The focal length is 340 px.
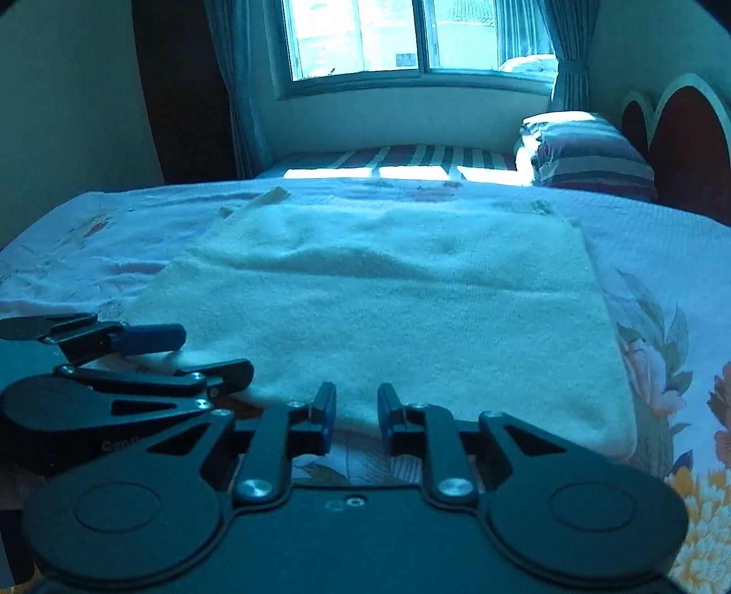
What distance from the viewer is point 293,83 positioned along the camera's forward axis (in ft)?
5.80

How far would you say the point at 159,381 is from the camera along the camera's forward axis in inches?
5.40

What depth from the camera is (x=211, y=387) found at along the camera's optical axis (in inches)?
6.40

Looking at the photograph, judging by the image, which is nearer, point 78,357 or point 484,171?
point 78,357

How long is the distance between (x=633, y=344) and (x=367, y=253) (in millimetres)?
218

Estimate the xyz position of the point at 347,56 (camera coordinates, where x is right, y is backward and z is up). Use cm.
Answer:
(-4.6, -167.4, 155.9)

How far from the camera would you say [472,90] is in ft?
4.87

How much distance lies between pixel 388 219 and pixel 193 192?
1.425 feet

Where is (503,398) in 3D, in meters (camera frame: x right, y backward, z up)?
(0.079, -0.165, -0.048)

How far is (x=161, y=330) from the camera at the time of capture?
206mm

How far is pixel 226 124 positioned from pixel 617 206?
7.468 ft

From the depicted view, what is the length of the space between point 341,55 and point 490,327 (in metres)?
2.16

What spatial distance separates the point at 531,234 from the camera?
285 mm

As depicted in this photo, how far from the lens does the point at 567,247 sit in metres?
0.27

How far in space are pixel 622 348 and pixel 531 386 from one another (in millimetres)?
89

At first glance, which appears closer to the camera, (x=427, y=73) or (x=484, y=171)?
(x=484, y=171)

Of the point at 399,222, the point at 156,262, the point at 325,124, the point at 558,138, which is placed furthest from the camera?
the point at 325,124

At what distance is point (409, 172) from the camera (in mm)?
1419

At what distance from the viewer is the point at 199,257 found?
313 mm

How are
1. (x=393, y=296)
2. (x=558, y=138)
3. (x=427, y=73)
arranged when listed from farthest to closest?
(x=427, y=73) → (x=558, y=138) → (x=393, y=296)

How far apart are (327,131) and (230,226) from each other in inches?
70.36

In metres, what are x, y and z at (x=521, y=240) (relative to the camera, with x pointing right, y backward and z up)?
(0.151, -0.280, 0.063)

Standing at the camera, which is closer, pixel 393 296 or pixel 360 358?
pixel 360 358
